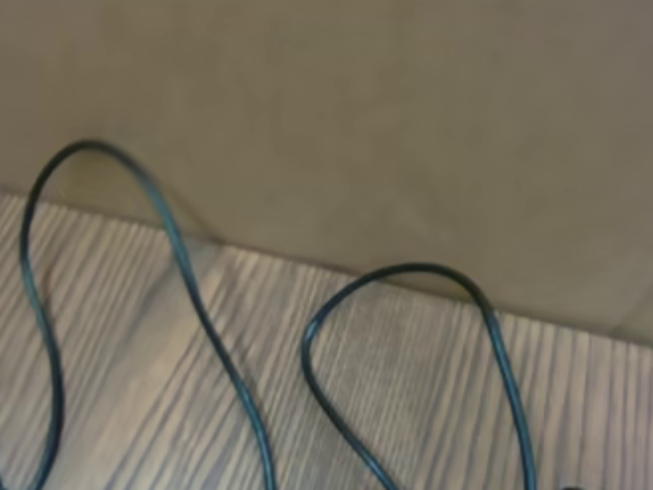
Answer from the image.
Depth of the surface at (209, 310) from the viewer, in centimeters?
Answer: About 34.7 centimeters.
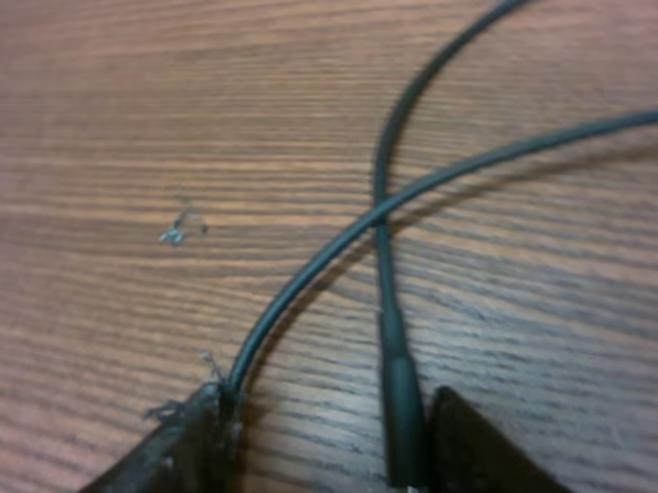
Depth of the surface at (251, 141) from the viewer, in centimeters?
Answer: About 15.4 centimeters.
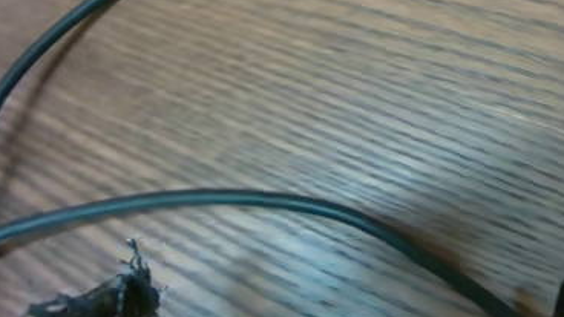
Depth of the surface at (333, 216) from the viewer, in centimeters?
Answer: About 13.4 centimeters.
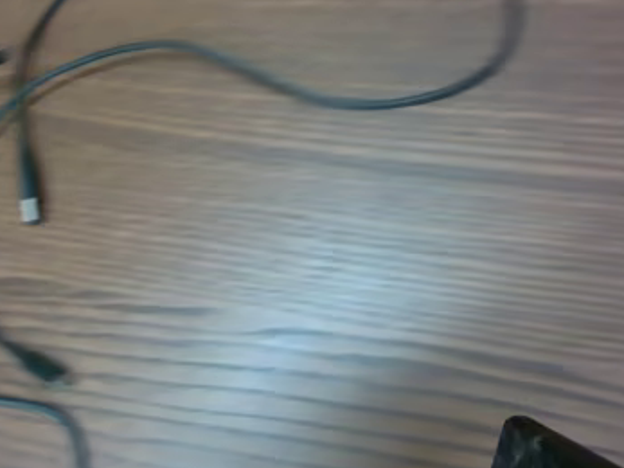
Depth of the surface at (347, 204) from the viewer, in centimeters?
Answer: About 29.9 centimeters.
